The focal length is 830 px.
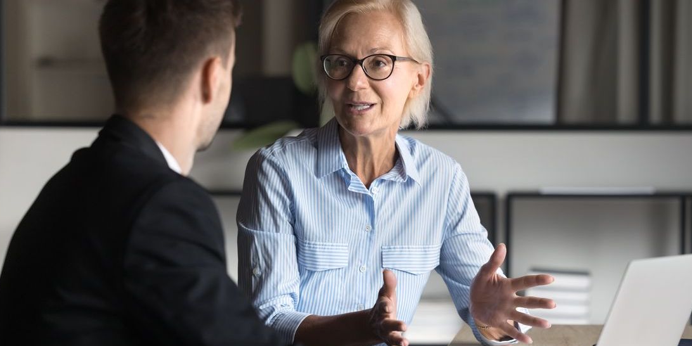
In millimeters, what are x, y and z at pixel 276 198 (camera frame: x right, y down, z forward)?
(-140, 51, 1677)

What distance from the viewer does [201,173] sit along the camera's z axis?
3403 mm

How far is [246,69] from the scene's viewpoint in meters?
4.72

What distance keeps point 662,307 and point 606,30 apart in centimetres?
327

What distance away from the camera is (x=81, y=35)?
16.5ft

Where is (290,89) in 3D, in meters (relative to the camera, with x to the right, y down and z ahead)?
(-0.24, -0.36, 3.60)

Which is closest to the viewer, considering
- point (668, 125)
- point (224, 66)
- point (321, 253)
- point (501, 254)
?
point (224, 66)

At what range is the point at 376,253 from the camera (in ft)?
5.60

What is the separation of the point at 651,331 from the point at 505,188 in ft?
7.16

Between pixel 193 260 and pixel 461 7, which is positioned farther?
pixel 461 7

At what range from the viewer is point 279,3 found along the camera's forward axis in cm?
439

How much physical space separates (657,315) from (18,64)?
4.26 meters

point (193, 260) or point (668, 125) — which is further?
point (668, 125)

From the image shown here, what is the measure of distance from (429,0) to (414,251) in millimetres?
3108

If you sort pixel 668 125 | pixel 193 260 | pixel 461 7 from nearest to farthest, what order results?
pixel 193 260 < pixel 668 125 < pixel 461 7

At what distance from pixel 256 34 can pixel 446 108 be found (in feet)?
3.77

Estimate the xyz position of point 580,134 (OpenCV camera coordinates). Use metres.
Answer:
(0.93, -0.15, 3.32)

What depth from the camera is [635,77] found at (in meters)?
3.88

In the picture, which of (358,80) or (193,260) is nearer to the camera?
(193,260)

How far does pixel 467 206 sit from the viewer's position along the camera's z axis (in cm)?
180

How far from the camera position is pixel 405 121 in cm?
196

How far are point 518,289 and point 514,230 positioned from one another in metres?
2.13

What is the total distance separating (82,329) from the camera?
0.88 meters
